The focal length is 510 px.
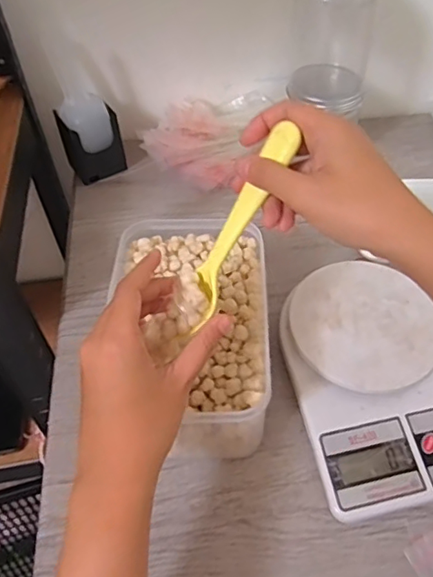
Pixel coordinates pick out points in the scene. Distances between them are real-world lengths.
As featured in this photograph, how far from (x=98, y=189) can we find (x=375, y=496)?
0.46 metres

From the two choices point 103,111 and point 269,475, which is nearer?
point 269,475

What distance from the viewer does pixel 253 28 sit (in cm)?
61.3

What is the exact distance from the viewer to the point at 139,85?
2.167ft

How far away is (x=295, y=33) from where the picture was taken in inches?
23.78

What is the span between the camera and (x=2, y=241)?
18.64 inches

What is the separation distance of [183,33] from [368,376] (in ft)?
1.54

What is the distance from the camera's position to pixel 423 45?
0.67 m

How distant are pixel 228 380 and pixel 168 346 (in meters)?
0.07

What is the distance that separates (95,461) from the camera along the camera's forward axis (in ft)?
0.98

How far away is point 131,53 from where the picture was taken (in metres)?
0.63

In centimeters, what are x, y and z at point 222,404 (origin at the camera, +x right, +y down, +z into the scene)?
(0.5, 8.8, 40.2)

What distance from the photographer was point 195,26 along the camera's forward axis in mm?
618

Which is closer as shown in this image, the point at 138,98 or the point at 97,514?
the point at 97,514

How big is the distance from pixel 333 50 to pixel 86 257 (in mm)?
379

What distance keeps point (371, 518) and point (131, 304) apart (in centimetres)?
24.4

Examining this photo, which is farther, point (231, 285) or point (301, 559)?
point (231, 285)

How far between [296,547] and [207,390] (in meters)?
0.13

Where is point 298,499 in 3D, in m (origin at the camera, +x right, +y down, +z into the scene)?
(0.064, 0.162, 0.412)

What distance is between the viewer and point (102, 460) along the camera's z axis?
29.7cm

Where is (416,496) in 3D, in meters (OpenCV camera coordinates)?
(0.152, 0.156, 0.396)

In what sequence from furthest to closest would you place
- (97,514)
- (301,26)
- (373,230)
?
(301,26), (97,514), (373,230)

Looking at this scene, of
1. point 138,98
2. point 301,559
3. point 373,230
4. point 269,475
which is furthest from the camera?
point 138,98
